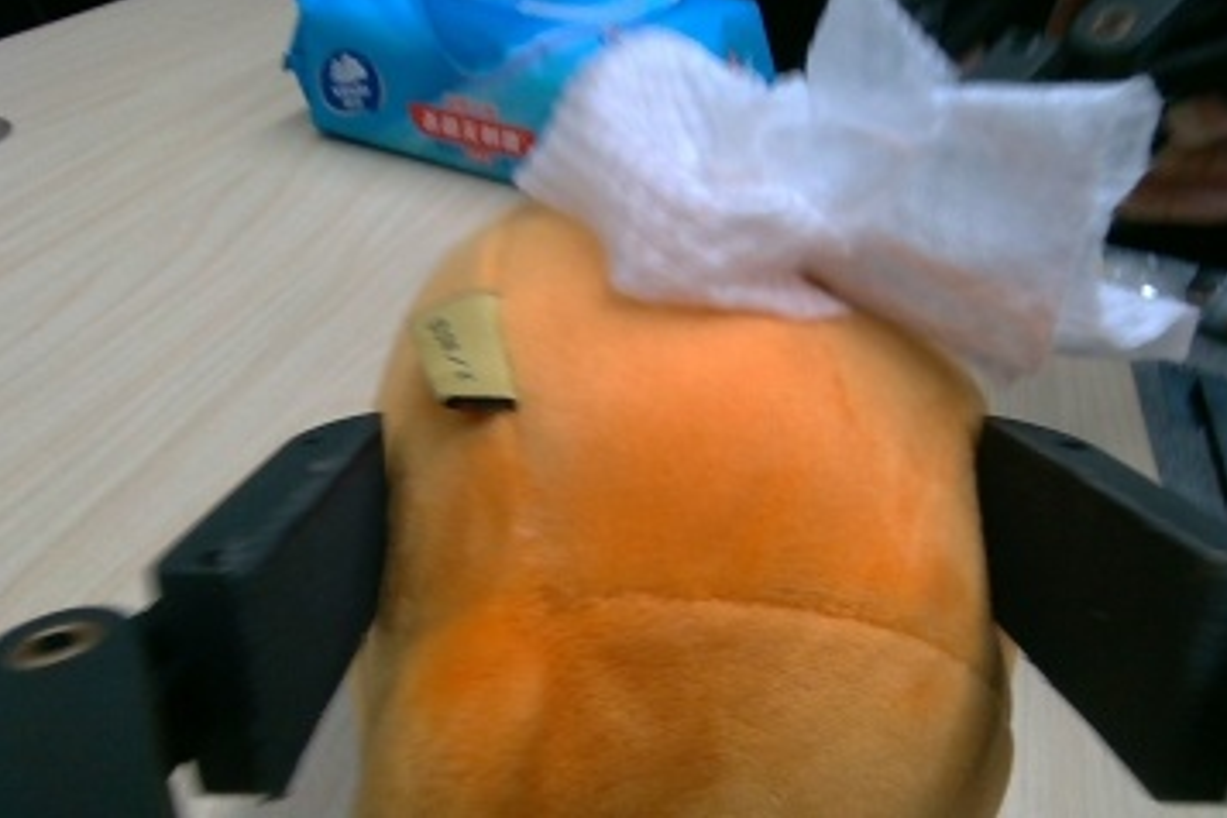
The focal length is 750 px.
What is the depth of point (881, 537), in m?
0.075
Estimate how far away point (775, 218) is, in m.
0.094
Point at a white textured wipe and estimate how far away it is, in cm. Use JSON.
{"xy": [902, 190], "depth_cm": 8.8}
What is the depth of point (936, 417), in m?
0.086
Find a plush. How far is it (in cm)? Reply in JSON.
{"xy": [685, 637], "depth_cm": 7.0}
